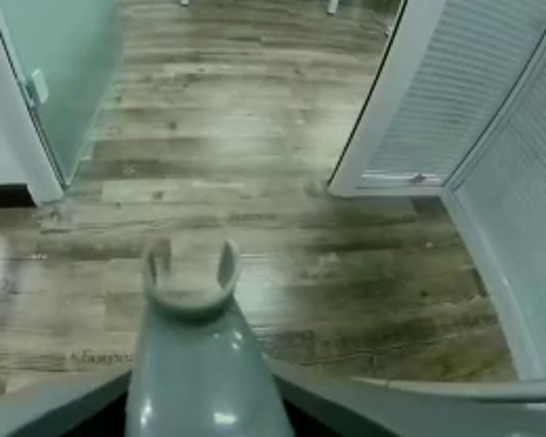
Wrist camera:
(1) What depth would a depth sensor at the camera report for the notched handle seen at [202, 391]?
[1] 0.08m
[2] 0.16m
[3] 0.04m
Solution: 1
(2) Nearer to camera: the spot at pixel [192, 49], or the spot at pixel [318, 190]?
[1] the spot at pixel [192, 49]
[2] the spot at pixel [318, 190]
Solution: 2
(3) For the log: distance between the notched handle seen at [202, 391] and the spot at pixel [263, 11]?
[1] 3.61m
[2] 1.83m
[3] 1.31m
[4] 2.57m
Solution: 4
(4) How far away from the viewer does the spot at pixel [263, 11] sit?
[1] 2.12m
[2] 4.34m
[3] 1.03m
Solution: 1
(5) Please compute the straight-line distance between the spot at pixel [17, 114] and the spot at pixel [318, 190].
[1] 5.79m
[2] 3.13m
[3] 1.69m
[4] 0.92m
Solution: 4
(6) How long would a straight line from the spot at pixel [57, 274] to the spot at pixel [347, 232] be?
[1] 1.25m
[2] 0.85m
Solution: 2
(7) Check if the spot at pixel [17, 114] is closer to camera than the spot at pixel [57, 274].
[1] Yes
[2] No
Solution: 1
